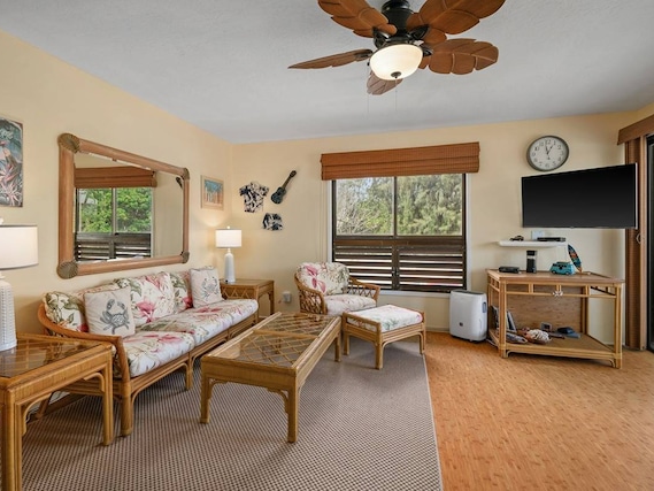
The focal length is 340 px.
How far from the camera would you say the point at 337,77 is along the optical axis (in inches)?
111

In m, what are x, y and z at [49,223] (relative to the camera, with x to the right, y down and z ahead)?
(-2.02, -0.16, 2.40)

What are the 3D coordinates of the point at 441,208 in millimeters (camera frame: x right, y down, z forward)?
(1417, -454, 4253)

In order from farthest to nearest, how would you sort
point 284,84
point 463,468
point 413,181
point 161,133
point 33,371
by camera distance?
point 413,181 > point 161,133 > point 284,84 > point 463,468 > point 33,371

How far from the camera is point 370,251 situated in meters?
4.43

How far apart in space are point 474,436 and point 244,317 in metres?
2.20

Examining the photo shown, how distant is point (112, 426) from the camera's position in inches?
75.7

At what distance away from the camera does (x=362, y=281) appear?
4.44m

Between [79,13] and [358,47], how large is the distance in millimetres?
1710

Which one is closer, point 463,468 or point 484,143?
point 463,468

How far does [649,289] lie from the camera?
3.51 metres

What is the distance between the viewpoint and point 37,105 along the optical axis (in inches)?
90.5

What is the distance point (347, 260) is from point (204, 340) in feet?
7.40

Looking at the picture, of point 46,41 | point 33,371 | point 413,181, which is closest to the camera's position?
point 33,371

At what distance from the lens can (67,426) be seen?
2.11m

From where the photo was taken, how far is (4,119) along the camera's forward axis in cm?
209

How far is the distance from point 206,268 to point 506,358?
126 inches

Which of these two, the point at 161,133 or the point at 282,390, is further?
the point at 161,133

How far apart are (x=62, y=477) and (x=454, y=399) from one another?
2.43m

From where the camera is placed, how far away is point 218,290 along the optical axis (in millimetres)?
3742

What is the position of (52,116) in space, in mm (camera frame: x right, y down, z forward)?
(-1999, -937, 2402)

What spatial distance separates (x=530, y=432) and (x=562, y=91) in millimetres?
2858

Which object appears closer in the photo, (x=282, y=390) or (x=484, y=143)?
(x=282, y=390)
